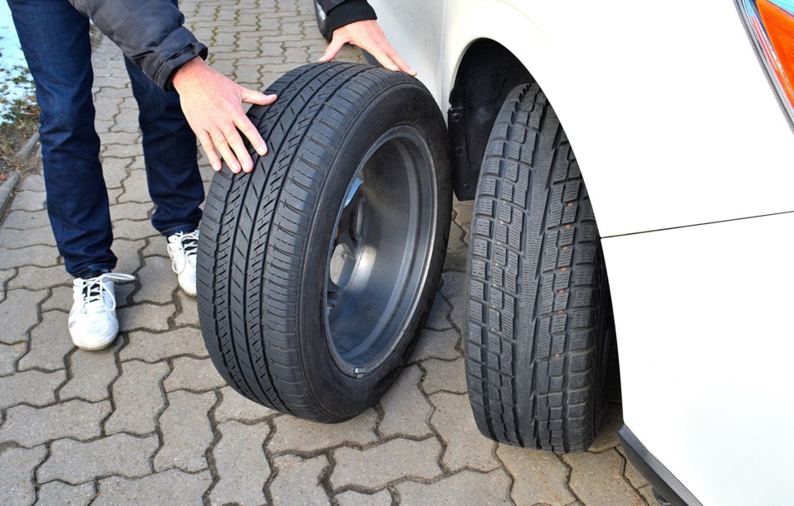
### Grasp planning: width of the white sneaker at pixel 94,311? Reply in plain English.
The estimated width of the white sneaker at pixel 94,311 is 10 cm.

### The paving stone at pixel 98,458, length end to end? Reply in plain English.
At full length, the paving stone at pixel 98,458 measures close to 23 cm.

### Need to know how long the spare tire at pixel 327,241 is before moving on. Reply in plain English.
Measured end to end, the spare tire at pixel 327,241 is approximately 62 cm.

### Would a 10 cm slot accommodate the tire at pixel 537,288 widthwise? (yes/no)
no

